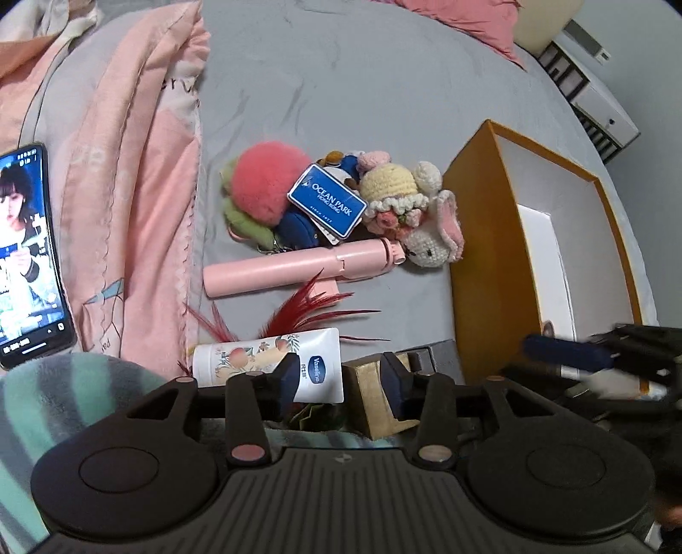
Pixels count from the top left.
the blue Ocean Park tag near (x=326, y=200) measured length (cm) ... 6.0
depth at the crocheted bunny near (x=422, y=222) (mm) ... 275
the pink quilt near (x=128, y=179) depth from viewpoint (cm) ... 19.7
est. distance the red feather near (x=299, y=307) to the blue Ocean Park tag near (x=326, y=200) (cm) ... 8.8
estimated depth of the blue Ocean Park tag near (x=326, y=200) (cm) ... 25.0
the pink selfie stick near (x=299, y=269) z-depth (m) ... 0.261
